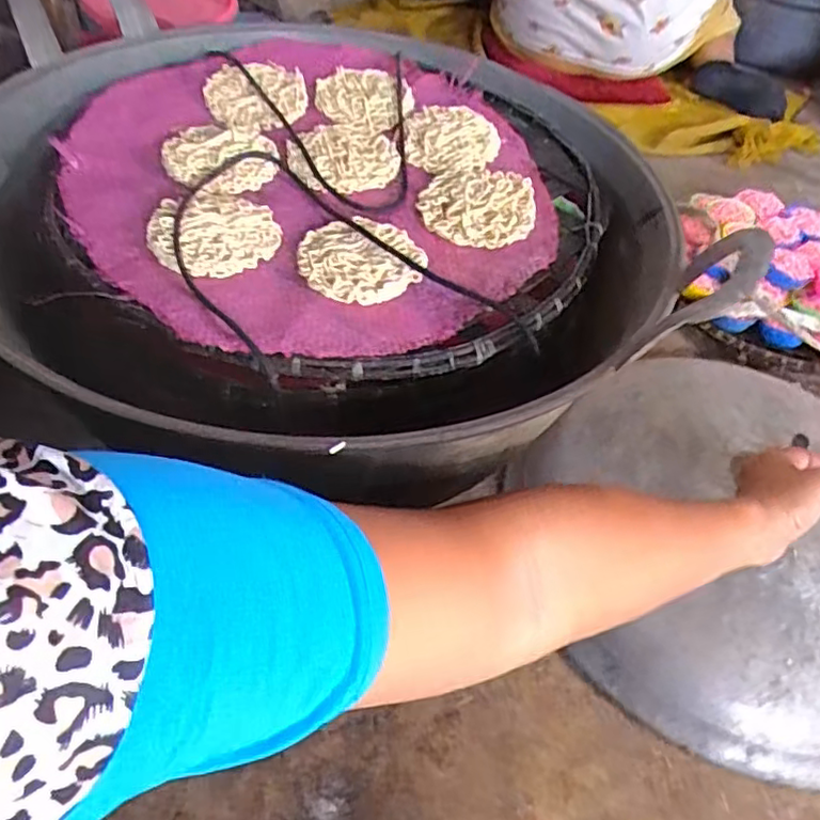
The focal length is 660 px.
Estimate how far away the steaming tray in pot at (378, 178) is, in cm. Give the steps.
Endpoints: (83, 247), (588, 167)
Real size: about 34.6 cm
Size in pixels = sqrt((588 - 83)^2 + (247 - 167)^2) = 511 px
Distance = focal length * real size / size in pixels = 660 * 34.6 / 511 = 44.7 cm
